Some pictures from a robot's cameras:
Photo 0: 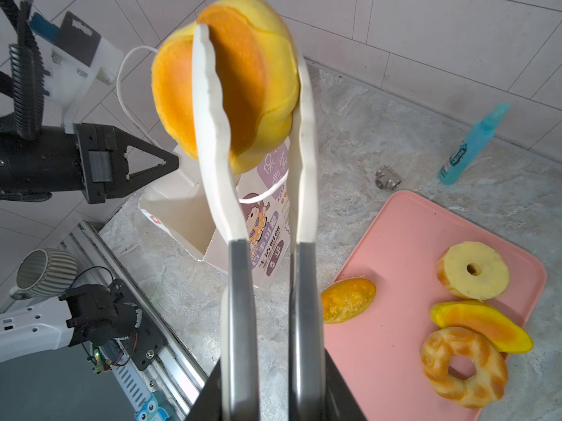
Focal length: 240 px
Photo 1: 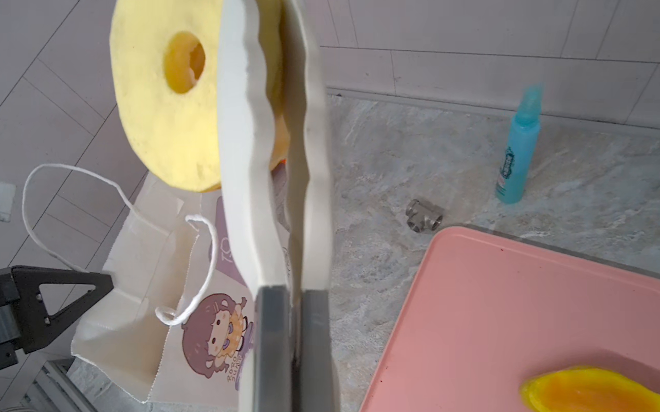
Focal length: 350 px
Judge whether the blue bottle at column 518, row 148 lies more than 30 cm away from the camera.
yes
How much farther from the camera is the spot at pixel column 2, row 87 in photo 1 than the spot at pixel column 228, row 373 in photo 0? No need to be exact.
45 cm
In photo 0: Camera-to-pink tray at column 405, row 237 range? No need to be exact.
approx. 46 cm
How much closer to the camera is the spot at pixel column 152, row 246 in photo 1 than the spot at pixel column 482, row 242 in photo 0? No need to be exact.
6 cm
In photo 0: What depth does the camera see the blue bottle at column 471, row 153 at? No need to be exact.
approx. 41 cm
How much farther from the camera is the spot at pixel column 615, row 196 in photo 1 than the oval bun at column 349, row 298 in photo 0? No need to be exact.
10 cm
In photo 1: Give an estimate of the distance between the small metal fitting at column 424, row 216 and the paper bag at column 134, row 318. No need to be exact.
approx. 40 cm
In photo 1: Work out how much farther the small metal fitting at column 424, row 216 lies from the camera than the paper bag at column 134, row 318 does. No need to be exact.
approx. 18 cm
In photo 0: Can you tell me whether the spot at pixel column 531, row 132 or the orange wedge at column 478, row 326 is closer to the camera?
the orange wedge at column 478, row 326
